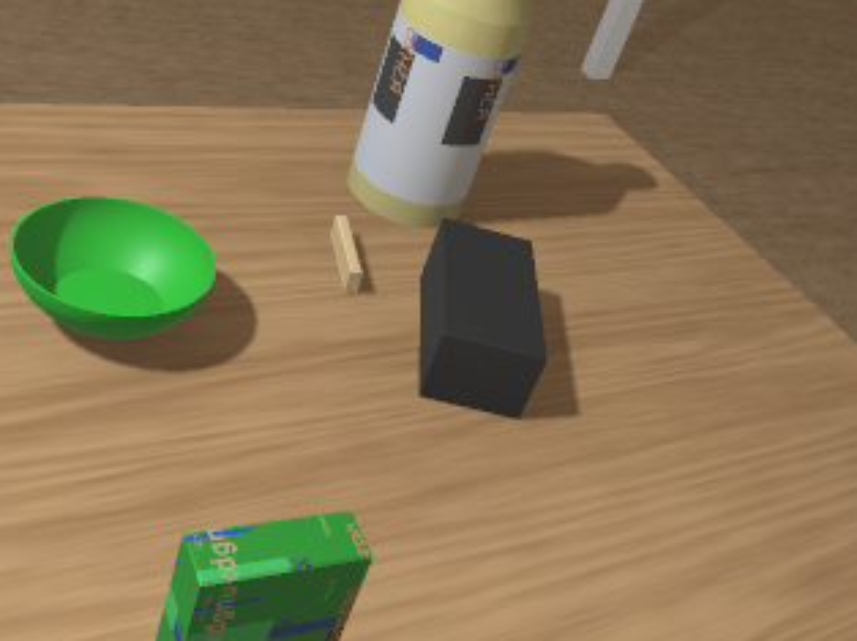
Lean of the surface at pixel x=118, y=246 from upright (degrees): 43
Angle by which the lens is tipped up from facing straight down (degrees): 55
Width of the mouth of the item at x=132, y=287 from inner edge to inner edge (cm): 8.2
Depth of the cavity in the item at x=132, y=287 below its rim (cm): 2.7
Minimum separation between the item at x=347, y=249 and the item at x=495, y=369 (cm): 3.4
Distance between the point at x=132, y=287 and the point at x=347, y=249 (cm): 11.3
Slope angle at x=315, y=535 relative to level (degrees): 0
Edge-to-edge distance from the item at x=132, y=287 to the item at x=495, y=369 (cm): 10.2
